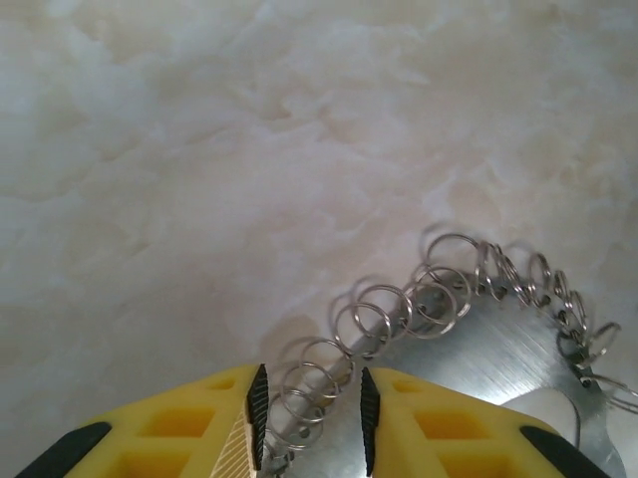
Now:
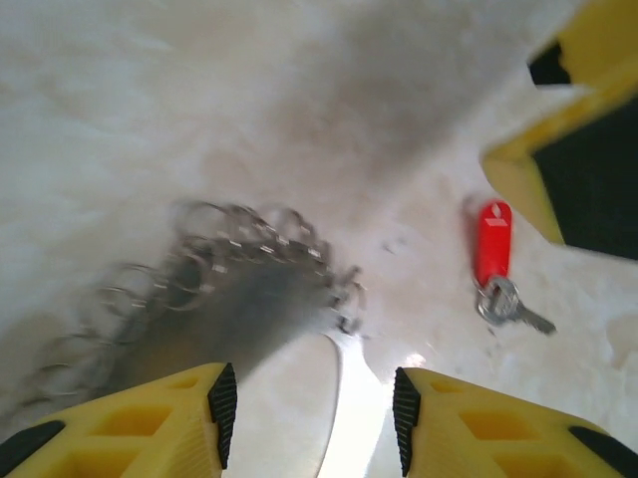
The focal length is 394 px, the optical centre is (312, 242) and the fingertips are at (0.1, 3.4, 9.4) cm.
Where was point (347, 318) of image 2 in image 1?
[590, 379]
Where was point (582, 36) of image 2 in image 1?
out of view
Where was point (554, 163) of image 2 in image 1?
out of view
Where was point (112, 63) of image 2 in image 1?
[376, 94]
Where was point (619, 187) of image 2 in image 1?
out of view
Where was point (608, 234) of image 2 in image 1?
out of view
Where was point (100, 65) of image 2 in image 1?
[366, 96]
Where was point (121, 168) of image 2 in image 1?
[377, 192]
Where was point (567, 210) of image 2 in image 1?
out of view
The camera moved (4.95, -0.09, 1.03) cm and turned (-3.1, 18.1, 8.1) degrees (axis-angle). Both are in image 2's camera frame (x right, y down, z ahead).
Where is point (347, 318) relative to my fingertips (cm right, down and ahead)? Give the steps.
Same point in image 1: (590, 379)
Lens distortion: small
Without the rotation = (590, 379) rotated by (3.1, -18.1, -8.1) degrees = (443, 311)
Parallax in x = 443 - 347 = 96 px
Pixels from centre = 443 - 312 = 131 px
Depth = (focal length * move right - pixels from centre * move ahead) / parallax = (394 * 4.95 - 131 * 1.03) / 96 = (1950.3 - 134.93) / 96 = 1815.37 / 96 = 18.9 cm
Right of the camera = (x - centre x) * depth / focal length = (347 - 312) * 18.9 / 394 = 1.7 cm
Down from the camera = (y - centre y) * depth / focal length = (318 - 242) * 18.9 / 394 = 3.6 cm
From the fingertips = (right, down, depth) - fingertips = (1.7, 3.6, 18.9) - (0.1, 3.4, 9.4) = (1.6, 0.2, 9.5) cm
Between the fingers? no
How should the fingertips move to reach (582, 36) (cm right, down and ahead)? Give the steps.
Same point in image 1: out of view, so can't triangulate
Depth by eye ≈ 16.8 cm
Right of the camera ≈ 11.7 cm
Down from the camera ≈ -8.9 cm
From the fingertips = (right, down, depth) - fingertips = (11.7, -8.9, 16.8) - (0.1, 3.4, 9.4) = (11.6, -12.3, 7.4) cm
Between the fingers? no
